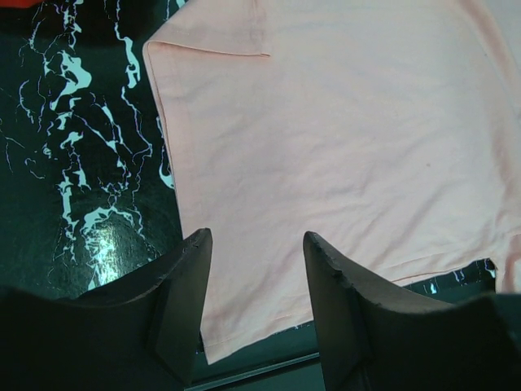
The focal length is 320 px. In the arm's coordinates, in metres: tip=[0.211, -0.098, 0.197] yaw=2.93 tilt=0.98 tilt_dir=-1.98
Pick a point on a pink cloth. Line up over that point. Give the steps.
Pink cloth: pixel (353, 121)
Spot straight below the gripper: (209, 232)
Gap right in the picture ≈ 0.170 m
Gap up in the picture ≈ 0.134 m
Picture right, in the arm's axes = (cos(yaw), sin(yaw)) = (cos(2.93), sin(2.93)) = (-0.978, 0.210)
Picture up, in the arm's axes = (-sin(yaw), cos(yaw)) = (-0.210, -0.978)
Move = gap right × picture right + gap up × picture up = 0.170 × (-0.978, 0.210) + 0.134 × (-0.210, -0.978) = (-0.194, -0.095) m
Goal = tip + move = (0.211, -0.098) + (-0.194, -0.095) = (0.017, -0.193) m
Length of the move = √((-0.194)² + (-0.095)²) = 0.216 m
Lined up already (within 0.02 m)? 0.216 ≥ 0.02, so no
